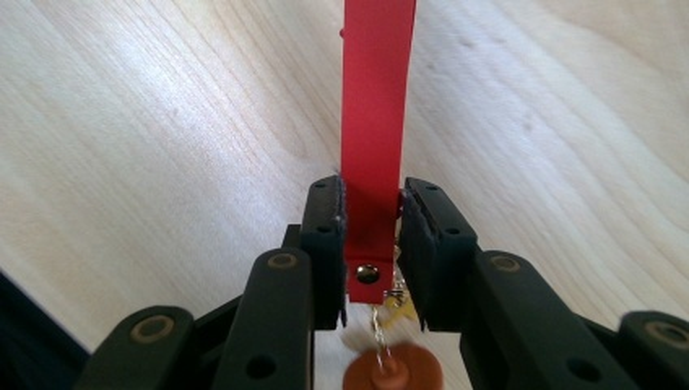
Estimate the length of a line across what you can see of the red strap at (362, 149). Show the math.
True size ≈ 1.4 cm
Edge pixels: (342, 148), (400, 153)
Apparent size = √((400 - 342)² + (153 - 148)²) = 58 px
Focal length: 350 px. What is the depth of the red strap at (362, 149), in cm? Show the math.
Distance from the camera = focal length · true size / apparent size = 350 · 1.4 / 58 = 8.4 cm
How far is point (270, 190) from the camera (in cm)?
14.9
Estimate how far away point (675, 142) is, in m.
0.15
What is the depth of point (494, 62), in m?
0.14
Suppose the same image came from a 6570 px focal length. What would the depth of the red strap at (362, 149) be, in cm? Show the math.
Distance from the camera = focal length · true size / apparent size = 6570 · 1.4 / 58 = 158.6 cm
